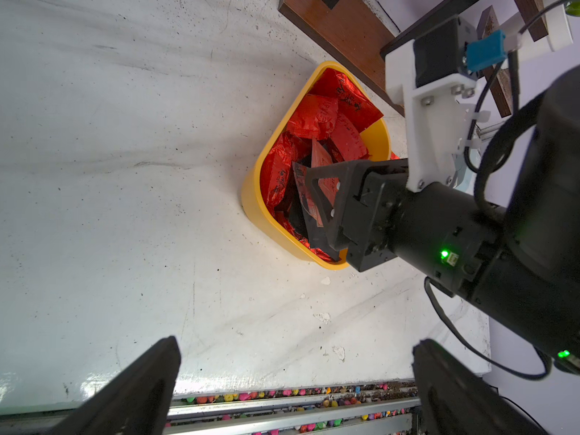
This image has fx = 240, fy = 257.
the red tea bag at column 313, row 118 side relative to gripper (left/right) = right
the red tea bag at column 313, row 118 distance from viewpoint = 30.3cm
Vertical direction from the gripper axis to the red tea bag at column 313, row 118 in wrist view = up
